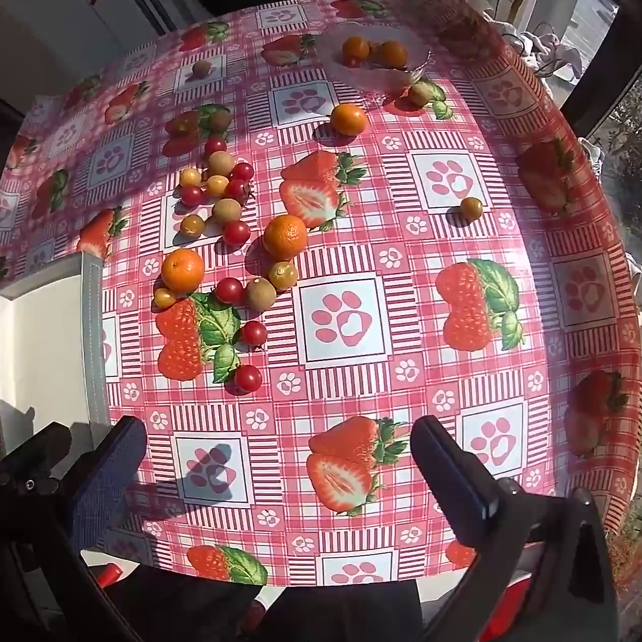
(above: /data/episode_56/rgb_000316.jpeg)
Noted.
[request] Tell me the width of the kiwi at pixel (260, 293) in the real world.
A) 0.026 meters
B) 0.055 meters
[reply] A
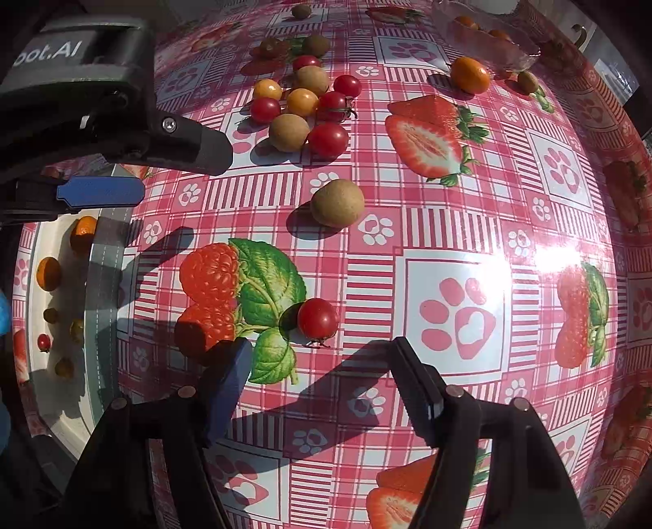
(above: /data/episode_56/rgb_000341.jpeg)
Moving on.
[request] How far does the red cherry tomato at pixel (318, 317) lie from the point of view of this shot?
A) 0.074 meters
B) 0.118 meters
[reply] B
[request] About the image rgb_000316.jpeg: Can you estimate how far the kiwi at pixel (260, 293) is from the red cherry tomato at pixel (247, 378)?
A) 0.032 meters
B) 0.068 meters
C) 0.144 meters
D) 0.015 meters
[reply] B
